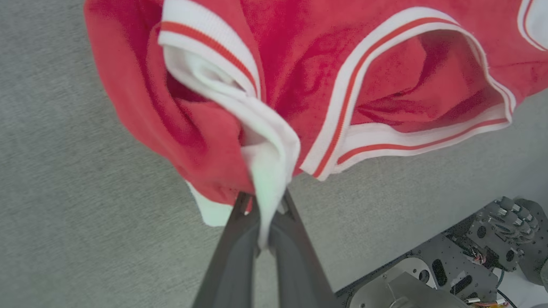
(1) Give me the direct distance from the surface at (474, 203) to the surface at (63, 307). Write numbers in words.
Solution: Thirty-five centimetres.
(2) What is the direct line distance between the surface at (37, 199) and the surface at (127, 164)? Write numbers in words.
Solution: Five centimetres.
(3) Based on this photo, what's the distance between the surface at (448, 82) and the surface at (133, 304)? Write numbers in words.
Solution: Twenty-six centimetres.
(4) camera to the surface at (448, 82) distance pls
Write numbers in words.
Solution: Seventeen centimetres.
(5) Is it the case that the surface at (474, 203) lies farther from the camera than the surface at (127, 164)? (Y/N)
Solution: Y.
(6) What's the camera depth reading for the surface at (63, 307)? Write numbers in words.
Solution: Sixteen centimetres.
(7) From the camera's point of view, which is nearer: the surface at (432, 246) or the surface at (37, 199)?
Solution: The surface at (37, 199).
